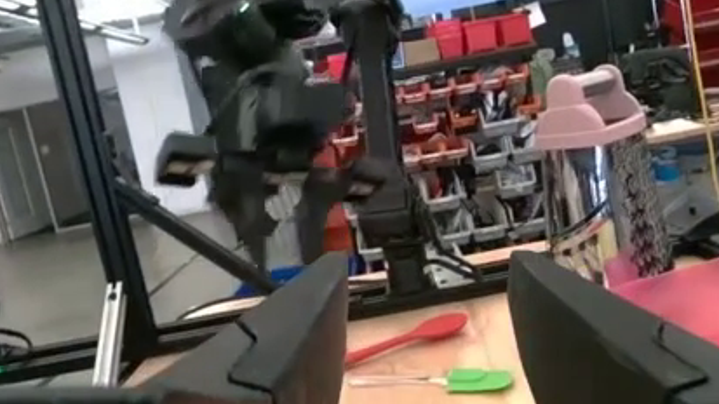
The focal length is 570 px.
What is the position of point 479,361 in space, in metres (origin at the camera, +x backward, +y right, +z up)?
(-0.554, 0.118, -0.155)

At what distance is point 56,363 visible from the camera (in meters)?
0.741

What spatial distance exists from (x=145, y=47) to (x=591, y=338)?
5342mm

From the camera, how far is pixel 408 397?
0.515 metres

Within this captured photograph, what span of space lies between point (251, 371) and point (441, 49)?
228.3 centimetres

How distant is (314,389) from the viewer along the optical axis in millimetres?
76

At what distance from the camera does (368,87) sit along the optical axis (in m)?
0.714

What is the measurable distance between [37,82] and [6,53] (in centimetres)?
34.9

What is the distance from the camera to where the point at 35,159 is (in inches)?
196.36

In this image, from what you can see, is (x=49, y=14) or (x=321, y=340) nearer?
(x=321, y=340)

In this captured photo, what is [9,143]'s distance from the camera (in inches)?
193.82

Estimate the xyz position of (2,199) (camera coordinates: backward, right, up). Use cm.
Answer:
(-491.6, -309.3, 2.7)

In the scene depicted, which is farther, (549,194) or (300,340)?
(549,194)

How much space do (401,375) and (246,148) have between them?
0.933 feet

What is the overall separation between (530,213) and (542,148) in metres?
1.846

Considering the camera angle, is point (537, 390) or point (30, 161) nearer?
point (537, 390)

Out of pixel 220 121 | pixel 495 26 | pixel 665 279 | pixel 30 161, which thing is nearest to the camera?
pixel 220 121

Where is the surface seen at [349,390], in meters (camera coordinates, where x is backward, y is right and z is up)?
(-0.552, -0.010, -0.182)

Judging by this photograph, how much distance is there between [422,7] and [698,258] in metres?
4.401

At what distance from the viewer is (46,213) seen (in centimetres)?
504.2

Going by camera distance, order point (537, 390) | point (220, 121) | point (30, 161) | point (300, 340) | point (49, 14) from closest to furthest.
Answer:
point (300, 340) → point (537, 390) → point (220, 121) → point (49, 14) → point (30, 161)

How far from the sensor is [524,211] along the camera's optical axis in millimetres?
2332

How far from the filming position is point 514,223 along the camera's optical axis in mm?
2362
